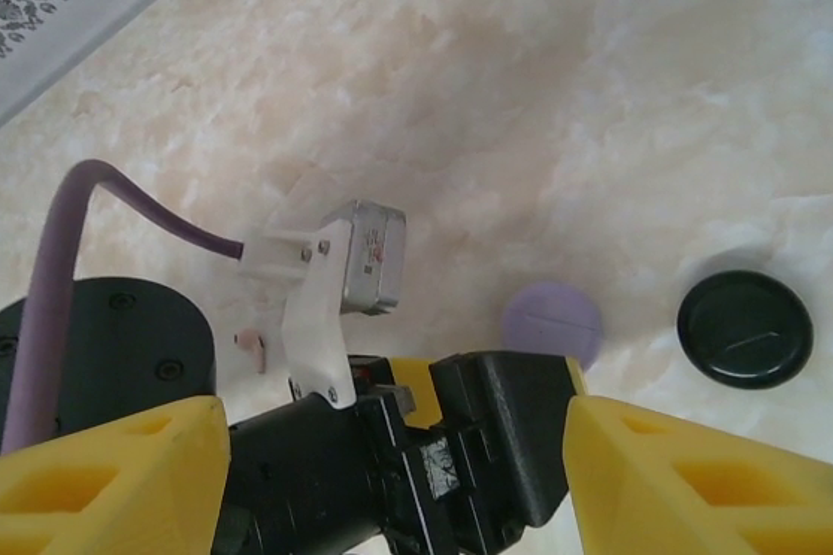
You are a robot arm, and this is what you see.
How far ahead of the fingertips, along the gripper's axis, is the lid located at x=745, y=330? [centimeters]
Around 12.2 cm forward.

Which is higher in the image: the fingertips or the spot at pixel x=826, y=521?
In the image, the fingertips appear higher than the spot at pixel x=826, y=521.

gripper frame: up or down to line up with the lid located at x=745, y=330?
Go down.

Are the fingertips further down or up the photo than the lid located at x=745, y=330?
In the photo, the fingertips appear further down.

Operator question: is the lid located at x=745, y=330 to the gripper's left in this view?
Nope

